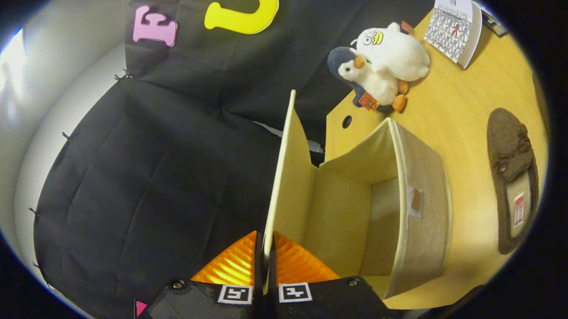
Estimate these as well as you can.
In camera coordinates, the plush toys at (383, 68) has a depth of 38.0 cm.
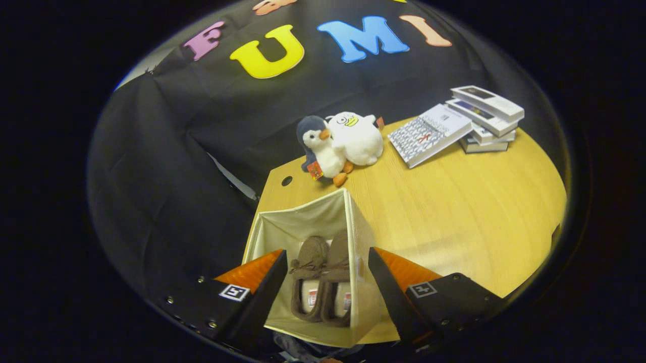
In camera coordinates, the point at (345, 107) has a depth of 66.1 cm.
